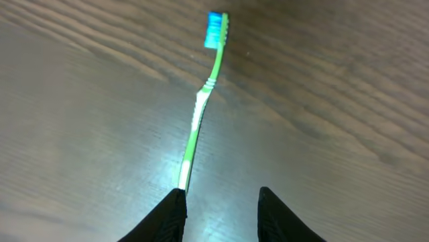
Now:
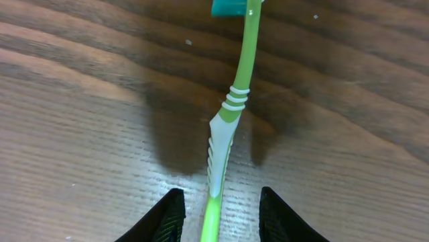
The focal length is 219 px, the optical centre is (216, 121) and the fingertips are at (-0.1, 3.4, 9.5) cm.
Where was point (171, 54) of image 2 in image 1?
[184, 60]
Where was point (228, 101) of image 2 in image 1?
[206, 84]
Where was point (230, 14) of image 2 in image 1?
[212, 47]
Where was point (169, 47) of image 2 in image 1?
[182, 57]
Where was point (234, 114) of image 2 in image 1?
[208, 90]
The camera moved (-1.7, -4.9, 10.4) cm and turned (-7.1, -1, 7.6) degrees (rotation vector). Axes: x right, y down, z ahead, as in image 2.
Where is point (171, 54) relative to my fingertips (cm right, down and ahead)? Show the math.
In image 1: (184, 60)
Lens distortion: small
With the camera's turn undone = (184, 60) rotated by (7.1, 1, -7.6) degrees = (177, 35)
Disparity in y = 35 - 54 = -19 px
Pixels from centre = 35 - 121 = -86 px
Depth = (focal length * move down - pixels from centre * move ahead) / disparity = (219 * (-4.9) - (-86) * 10.4) / (-19) = (-1073.1 - (-894.4)) / (-19) = -178.7 / (-19) = 9.4 cm
Right of the camera = (x - centre x) * depth / focal length = (171 - 216) * 9.4 / 219 = -1.9 cm
Down from the camera = (y - centre y) * depth / focal length = (54 - 121) * 9.4 / 219 = -2.9 cm
Offset = (right, down, depth) - fingertips = (-1.9, -2.9, 9.4) - (-0.1, 3.4, 9.5) = (-1.8, -6.3, -0.1) cm
Would the fingertips close on that exact spot? no
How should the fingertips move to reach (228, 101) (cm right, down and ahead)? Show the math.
In image 1: (206, 84)
Lens distortion: small
With the camera's turn undone = (206, 84) rotated by (7.1, 1, -7.6) degrees = (203, 57)
Disparity in y = 57 - 101 = -44 px
Pixels from centre = 57 - 121 = -64 px
Depth = (focal length * move down - pixels from centre * move ahead) / disparity = (219 * (-4.9) - (-64) * 10.4) / (-44) = (-1073.1 - (-665.6)) / (-44) = -407.5 / (-44) = 9.3 cm
Right of the camera = (x - centre x) * depth / focal length = (228 - 216) * 9.3 / 219 = 0.5 cm
Down from the camera = (y - centre y) * depth / focal length = (101 - 121) * 9.3 / 219 = -0.8 cm
Offset = (right, down, depth) - fingertips = (0.5, -0.8, 9.3) - (-0.1, 3.4, 9.5) = (0.6, -4.2, -0.2) cm
Would the fingertips close on that exact spot? no
